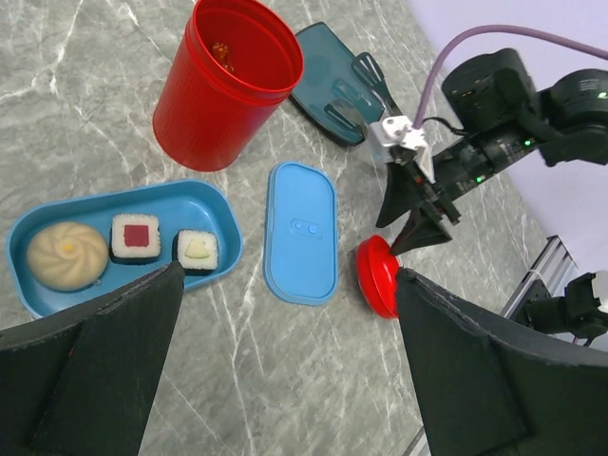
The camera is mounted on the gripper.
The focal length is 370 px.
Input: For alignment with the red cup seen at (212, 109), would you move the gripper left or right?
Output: Left.
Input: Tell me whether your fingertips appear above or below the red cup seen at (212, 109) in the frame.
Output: Below.
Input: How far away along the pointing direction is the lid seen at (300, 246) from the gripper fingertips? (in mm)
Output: ~196 millimetres.
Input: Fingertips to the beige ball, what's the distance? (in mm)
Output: ~234 millimetres.
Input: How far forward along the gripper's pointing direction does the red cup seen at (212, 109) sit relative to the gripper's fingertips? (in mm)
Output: ~214 millimetres.
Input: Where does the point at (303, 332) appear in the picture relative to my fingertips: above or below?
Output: Below.
